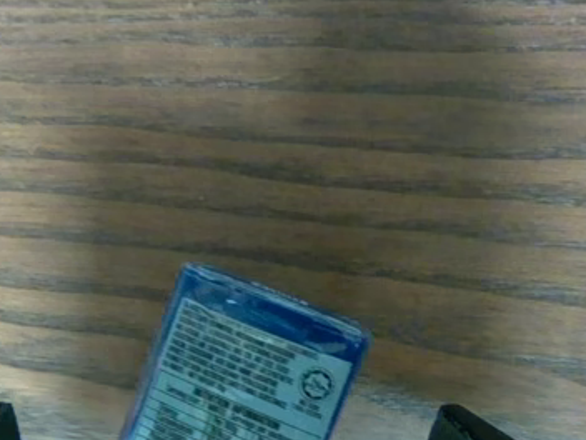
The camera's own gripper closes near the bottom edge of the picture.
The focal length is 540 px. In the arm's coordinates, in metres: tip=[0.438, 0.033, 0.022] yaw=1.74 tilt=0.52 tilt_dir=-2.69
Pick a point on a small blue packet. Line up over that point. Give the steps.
Small blue packet: pixel (257, 355)
Going straight down, the gripper lands at: (220, 422)
Offset right in the picture ~ 0.007 m
Offset up in the picture ~ 0.013 m
Picture right, in the arm's axes = (cos(yaw), sin(yaw)) = (cos(1.74), sin(1.74)) = (-0.168, 0.986)
Picture up, in the arm's axes = (-sin(yaw), cos(yaw)) = (-0.986, -0.168)
Move = offset right * picture right + offset up * picture up = 0.007 * (-0.168, 0.986) + 0.013 * (-0.986, -0.168) = (-0.014, 0.005) m
New position = tip + move = (0.438, 0.033) + (-0.014, 0.005) = (0.424, 0.038) m
Distance to move = sqrt((-0.014)**2 + 0.005**2) = 0.015 m
Lined up to begin with (within 0.02 m)? 0.015 < 0.02, so yes
